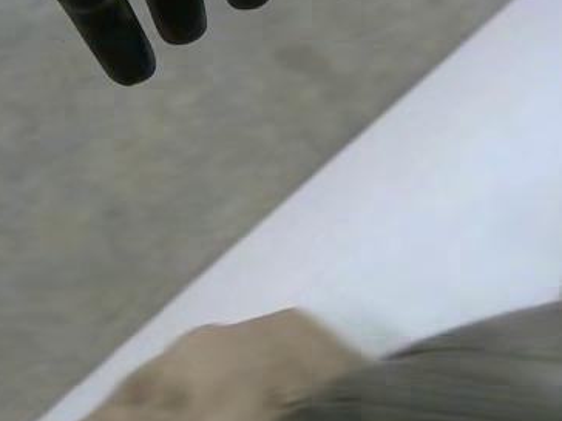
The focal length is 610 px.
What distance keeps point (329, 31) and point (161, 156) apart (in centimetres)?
21.4

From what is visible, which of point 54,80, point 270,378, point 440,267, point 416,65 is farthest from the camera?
point 416,65

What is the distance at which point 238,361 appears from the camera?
34.7cm

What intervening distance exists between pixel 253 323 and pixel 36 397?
1.019 feet

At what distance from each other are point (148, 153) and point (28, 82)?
0.113 m

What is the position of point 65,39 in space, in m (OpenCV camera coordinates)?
(-0.180, -0.145, 0.542)

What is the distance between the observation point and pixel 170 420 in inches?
14.09

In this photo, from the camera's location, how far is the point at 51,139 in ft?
1.810

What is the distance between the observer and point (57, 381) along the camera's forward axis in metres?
0.587

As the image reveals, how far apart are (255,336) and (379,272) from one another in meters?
0.139

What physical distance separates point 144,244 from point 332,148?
215 millimetres

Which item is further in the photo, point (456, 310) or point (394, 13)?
point (394, 13)

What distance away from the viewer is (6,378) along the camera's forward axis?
1.874 ft

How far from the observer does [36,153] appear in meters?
0.549

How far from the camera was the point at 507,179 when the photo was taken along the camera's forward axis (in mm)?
461

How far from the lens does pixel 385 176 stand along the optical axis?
1.846ft

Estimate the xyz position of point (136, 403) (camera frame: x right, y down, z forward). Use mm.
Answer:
(-92, 125, 403)

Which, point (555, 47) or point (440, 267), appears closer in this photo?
point (440, 267)

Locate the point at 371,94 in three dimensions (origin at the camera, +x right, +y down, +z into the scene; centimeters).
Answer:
(9.9, -12.6, 65.6)

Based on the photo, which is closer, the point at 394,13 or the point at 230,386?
the point at 230,386

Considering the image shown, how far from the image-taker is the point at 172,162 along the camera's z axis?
592 millimetres

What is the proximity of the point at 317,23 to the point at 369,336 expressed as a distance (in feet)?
1.133

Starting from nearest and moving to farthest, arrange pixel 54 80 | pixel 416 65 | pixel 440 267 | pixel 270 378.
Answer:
pixel 270 378 → pixel 440 267 → pixel 54 80 → pixel 416 65
